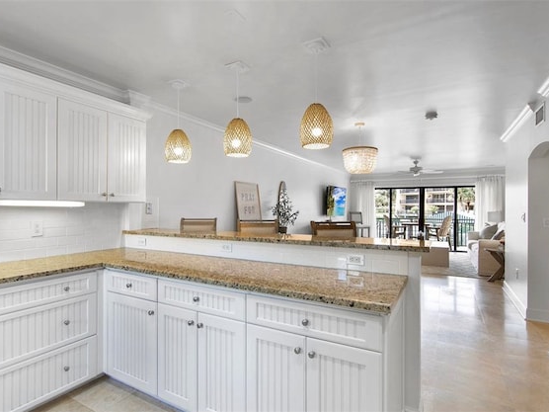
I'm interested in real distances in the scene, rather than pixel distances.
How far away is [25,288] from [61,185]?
2.65 feet

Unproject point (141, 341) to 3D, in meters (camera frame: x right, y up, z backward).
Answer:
(-0.90, -0.92, -2.20)

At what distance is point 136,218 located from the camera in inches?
130

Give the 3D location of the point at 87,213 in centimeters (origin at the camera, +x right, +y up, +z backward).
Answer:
(-171, -7, -295)

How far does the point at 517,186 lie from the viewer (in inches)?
172

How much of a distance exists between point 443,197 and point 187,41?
32.0 feet

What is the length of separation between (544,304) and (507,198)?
1.81 m

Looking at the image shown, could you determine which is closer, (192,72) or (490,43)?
(490,43)

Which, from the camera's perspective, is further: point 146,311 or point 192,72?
point 192,72

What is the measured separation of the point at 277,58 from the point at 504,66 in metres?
1.83

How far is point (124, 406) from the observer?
2.17 metres

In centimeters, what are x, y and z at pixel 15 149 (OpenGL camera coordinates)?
(-176, 38, -220)

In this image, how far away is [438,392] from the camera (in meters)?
2.37

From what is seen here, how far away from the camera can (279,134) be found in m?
5.03

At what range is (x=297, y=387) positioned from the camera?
1.62m

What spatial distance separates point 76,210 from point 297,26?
238cm

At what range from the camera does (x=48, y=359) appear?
2130 mm

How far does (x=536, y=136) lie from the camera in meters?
3.57

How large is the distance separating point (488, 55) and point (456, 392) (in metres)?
2.50

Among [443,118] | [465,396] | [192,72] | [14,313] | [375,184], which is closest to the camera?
[14,313]

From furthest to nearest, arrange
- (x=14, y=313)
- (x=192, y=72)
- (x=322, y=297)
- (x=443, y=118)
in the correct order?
(x=443, y=118) > (x=192, y=72) > (x=14, y=313) > (x=322, y=297)

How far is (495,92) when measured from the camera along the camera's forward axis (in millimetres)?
3240
